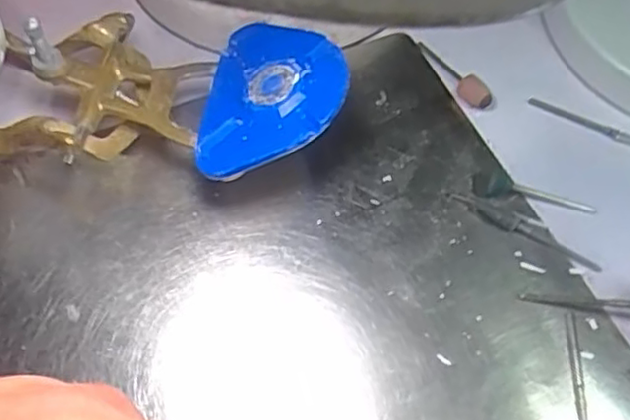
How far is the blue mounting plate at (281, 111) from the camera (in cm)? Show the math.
Edges: (255, 22), (255, 168)
Physical size ≈ 5.0 cm
Size in the image = 168 − 22 = 146 px
Focal length ≈ 660 px
Distance from the camera = focal length × physical size ÷ size in the image = 660 × 5.0 ÷ 146 = 22.6 cm
